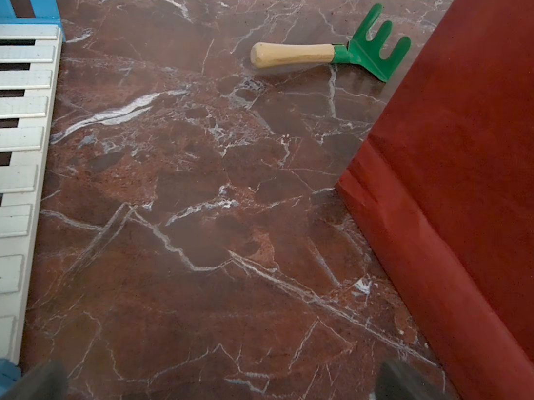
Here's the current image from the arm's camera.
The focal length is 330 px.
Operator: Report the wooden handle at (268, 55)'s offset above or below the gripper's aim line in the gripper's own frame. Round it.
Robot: up by 6 centimetres
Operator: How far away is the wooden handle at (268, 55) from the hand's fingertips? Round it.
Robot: 28 centimetres
